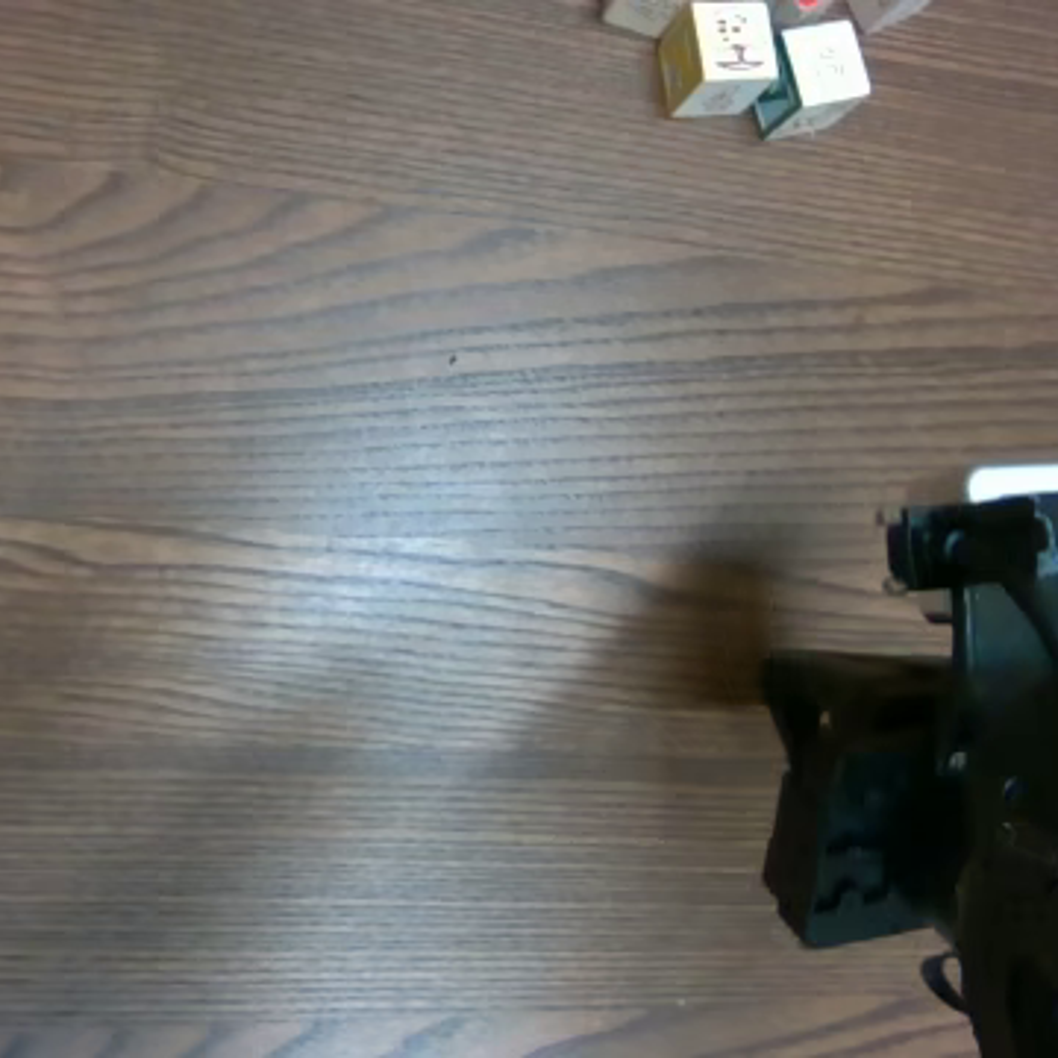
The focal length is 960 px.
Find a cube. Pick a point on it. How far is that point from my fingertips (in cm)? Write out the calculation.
Where the fingertips would meet: pixel (434, 869), depth ≈ 9.5 cm
Cube: pixel (712, 77), depth ≈ 34.2 cm
Forward = object depth − fingertip depth = 34.2 − 9.5 = 24.7 cm
Right of the fingertips ≈ 9.8 cm
Down from the fingertips ≈ -19.7 cm
Distance = √(forward² + right² + down²) = √(24.7² + 9.8² + (-19.7)²) = 33.1 cm
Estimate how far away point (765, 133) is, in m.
0.373
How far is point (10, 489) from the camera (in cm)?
31.0
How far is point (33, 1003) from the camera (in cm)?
30.0
